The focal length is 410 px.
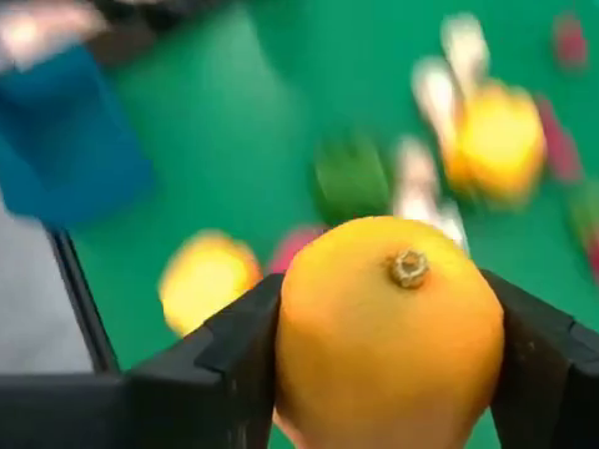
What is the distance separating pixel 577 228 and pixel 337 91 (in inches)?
10.52

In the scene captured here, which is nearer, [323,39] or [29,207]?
[29,207]

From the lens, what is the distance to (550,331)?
67mm

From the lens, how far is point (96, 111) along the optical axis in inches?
19.29

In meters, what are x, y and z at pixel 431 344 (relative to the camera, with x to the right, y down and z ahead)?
(0.024, 0.022, 0.072)

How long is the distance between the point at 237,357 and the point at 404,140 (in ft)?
1.20

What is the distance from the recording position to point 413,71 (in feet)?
1.38

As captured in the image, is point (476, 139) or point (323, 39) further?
point (323, 39)

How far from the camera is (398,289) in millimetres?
78

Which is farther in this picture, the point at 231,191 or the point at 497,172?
the point at 231,191

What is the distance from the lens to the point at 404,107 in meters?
0.41

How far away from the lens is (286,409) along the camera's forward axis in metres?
0.08

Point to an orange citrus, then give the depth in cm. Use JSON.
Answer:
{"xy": [389, 331], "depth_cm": 7.3}

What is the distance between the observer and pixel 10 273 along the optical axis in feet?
4.66

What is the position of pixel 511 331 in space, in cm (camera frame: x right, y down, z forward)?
(4.1, 2.1, 7.6)

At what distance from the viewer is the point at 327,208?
34.7 cm

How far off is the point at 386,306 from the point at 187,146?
412mm

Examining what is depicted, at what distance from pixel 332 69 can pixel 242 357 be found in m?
0.43
